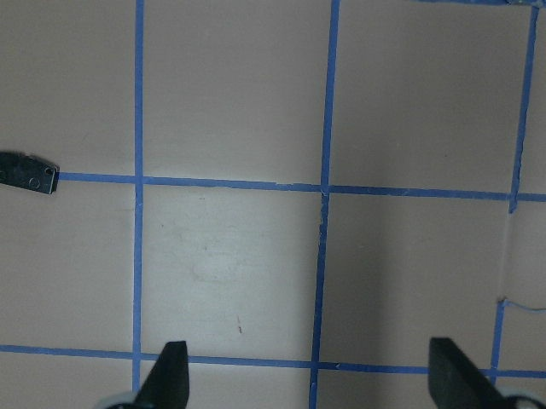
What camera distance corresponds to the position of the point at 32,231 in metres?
0.513

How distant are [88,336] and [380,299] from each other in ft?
1.293

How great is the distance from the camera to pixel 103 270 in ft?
1.701

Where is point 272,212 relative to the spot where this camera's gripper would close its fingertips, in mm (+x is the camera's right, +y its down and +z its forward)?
(-17, -47, 348)

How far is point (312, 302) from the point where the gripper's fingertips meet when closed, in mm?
370

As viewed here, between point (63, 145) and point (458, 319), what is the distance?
22.12 inches

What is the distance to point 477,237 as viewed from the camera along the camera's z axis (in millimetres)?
511

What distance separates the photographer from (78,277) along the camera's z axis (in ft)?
1.705

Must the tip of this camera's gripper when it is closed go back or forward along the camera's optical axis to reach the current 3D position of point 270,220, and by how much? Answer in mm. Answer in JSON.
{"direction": "forward", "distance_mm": 349}

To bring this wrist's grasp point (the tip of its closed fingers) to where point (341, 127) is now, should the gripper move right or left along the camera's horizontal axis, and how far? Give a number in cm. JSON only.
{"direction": "right", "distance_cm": 7.0}

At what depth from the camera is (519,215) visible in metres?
0.507

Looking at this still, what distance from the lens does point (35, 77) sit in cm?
49.1

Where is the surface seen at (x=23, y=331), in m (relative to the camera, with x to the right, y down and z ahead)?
(-0.341, 0.172, 0.528)

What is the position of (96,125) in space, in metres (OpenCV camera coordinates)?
(-0.227, -0.099, 0.497)

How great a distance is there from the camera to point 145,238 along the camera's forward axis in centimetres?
51.3

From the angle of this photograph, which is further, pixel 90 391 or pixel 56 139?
pixel 90 391

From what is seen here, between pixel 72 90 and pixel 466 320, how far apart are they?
59.0 cm

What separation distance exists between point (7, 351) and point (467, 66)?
707 millimetres

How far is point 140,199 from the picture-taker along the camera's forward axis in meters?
0.508

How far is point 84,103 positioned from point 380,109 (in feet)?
1.220

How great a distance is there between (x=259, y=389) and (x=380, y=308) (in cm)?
19.8

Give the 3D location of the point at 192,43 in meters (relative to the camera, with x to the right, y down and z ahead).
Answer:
(-0.104, -0.198, 0.485)

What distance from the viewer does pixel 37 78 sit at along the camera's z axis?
49.1 cm

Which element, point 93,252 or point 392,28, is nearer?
point 392,28
